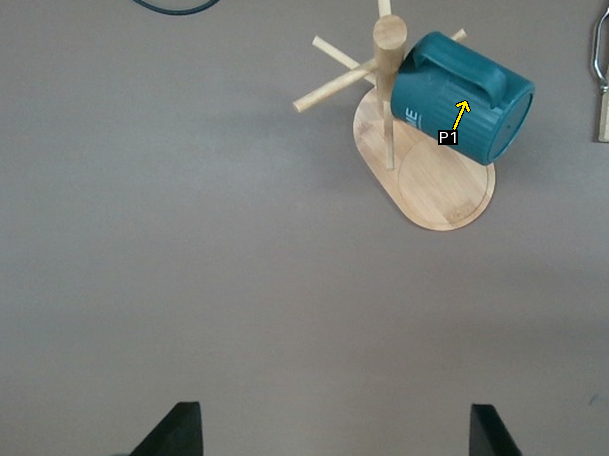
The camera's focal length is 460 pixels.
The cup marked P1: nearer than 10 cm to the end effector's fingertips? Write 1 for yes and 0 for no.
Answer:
0
